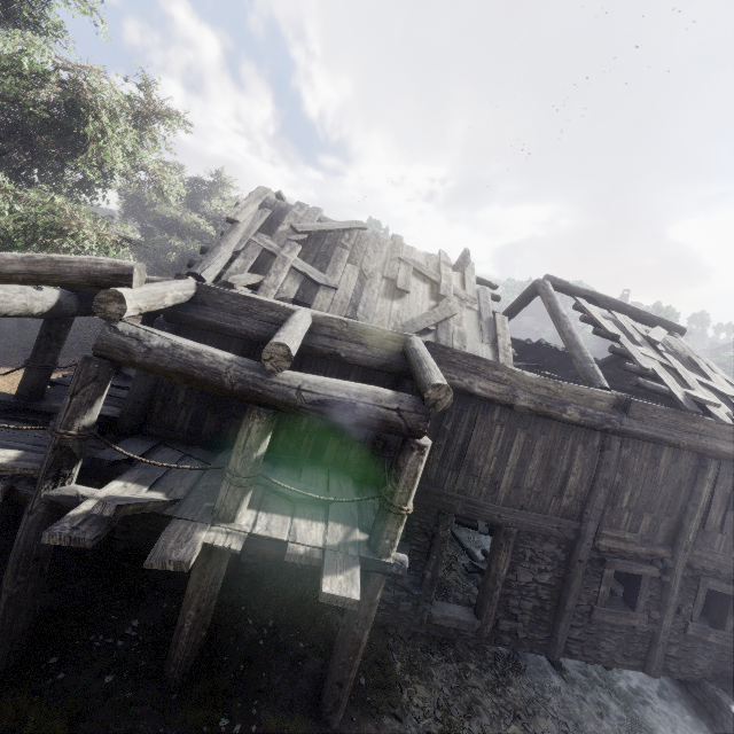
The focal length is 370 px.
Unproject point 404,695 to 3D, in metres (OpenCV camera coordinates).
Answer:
(0.71, 6.30, 7.04)

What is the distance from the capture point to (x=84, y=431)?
15.9ft

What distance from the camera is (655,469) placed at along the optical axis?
8102 millimetres

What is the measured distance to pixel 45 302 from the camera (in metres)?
6.41

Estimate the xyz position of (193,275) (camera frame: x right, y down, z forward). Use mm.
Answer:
(-3469, -1821, 7328)

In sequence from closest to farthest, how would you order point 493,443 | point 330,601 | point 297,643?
point 330,601, point 297,643, point 493,443

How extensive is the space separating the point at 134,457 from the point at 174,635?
2648 mm

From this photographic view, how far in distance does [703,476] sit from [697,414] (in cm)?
141

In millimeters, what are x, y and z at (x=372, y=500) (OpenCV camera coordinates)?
(96, 2482, 6816)

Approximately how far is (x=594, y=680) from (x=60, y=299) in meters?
14.7

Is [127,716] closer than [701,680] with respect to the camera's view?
Yes

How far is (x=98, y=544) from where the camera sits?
702 cm

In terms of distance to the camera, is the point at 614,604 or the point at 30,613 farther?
the point at 614,604

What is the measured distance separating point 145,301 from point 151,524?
10.1 ft

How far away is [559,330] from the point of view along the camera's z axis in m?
10.3

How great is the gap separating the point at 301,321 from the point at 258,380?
1695 millimetres

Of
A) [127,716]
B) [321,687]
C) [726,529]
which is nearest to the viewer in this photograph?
[127,716]

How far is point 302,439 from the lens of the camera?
7328 mm

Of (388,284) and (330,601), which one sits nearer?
(330,601)

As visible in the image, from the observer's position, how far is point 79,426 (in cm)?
481

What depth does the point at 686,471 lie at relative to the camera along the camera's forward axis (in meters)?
8.18

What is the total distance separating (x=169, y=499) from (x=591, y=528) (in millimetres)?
8259

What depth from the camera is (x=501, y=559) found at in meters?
7.91
